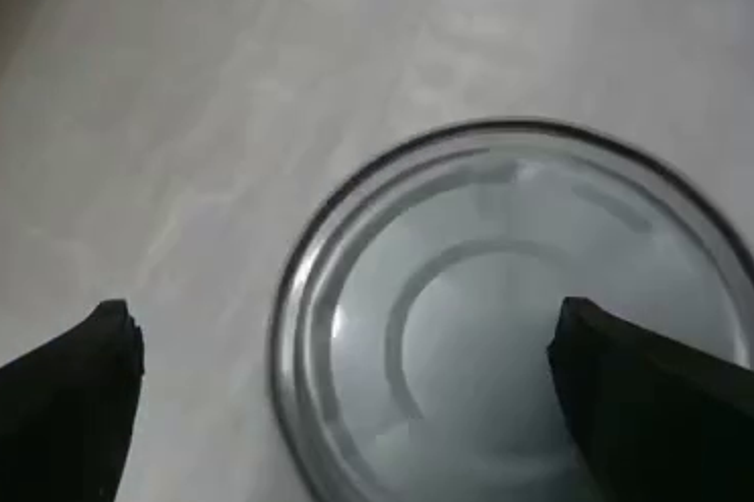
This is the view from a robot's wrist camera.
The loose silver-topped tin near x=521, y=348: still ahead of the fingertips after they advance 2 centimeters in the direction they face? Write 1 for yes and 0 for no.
0
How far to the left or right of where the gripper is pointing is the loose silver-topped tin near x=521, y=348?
Right: 1.3 inches
